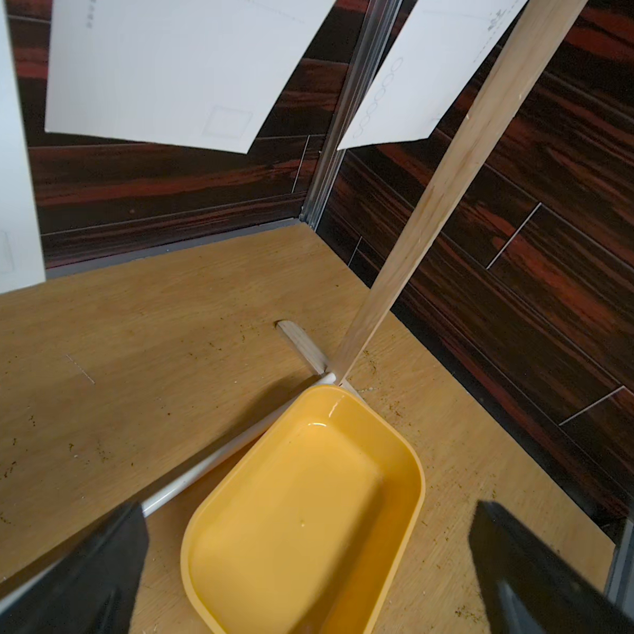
Q: Along the approach direction, how far is the yellow tray at pixel (418, 477) past the fingertips? I need it in centimetres. Format: JSON
A: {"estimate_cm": 21.3}
Q: What lateral offset do the fingertips have to make up to be aligned with the white rod at pixel (220, 457)? I need it in centimetres. Format: JSON Positive means right.
A: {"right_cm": -8.8}
Q: Relative to where the hand is now, is the yellow tray at pixel (418, 477) left or right? Format: JSON
A: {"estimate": "right"}
Q: what is distance of the white rod at pixel (220, 457) to the camera
I need it in centimetres. Format: JSON
A: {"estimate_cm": 38.3}
